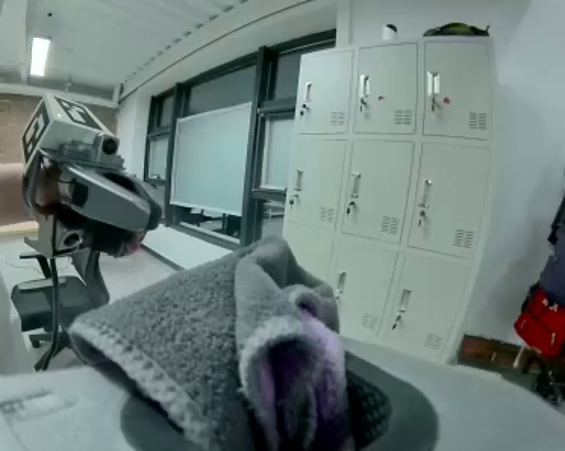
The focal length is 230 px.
Question: Which is nearer to us in this shot, the spot at pixel x=288, y=233 or the spot at pixel x=179, y=224?
Answer: spot at pixel x=288, y=233

Question: distance camera the spot at pixel x=446, y=70
Use inches. Just the number.
Answer: 26.9

Question: Which of the spot at pixel x=405, y=96 and the spot at pixel x=191, y=223 is the camera farther from?
Answer: spot at pixel x=191, y=223

Question: Need the farther of the spot at pixel x=206, y=87 and the spot at pixel x=427, y=50 from the camera.
Answer: spot at pixel x=206, y=87

